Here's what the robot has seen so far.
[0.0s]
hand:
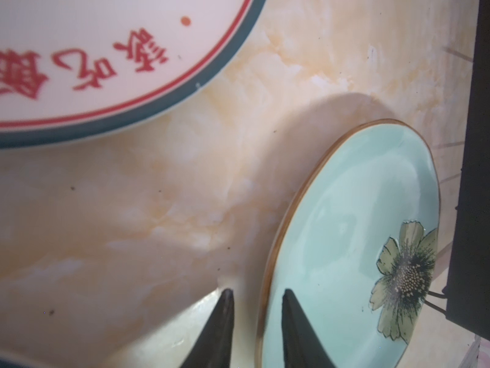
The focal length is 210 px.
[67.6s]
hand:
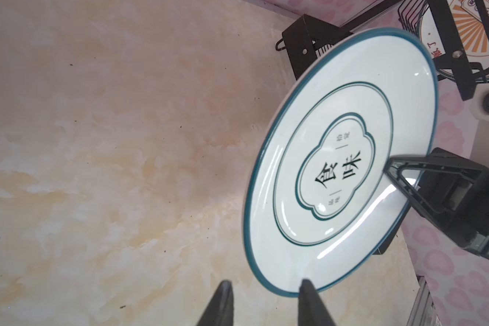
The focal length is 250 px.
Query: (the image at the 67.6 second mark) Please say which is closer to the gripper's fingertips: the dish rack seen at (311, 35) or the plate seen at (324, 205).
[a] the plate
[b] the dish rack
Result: [a]
